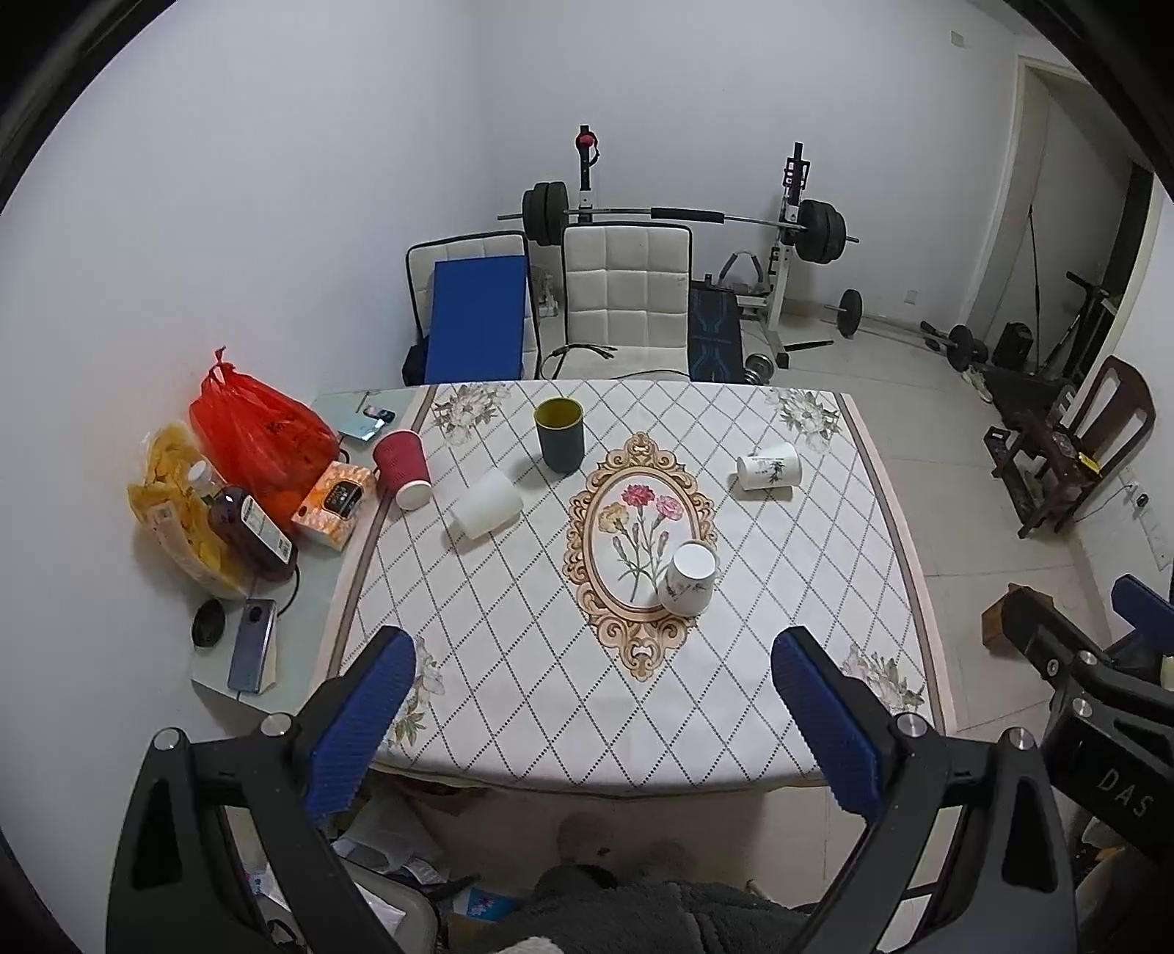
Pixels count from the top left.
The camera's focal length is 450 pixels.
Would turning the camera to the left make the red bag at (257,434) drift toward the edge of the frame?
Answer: no
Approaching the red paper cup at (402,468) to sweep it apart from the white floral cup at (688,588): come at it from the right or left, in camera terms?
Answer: right
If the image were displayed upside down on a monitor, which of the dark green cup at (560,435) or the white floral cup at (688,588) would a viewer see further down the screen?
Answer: the dark green cup
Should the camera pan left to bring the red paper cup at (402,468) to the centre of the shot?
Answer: yes
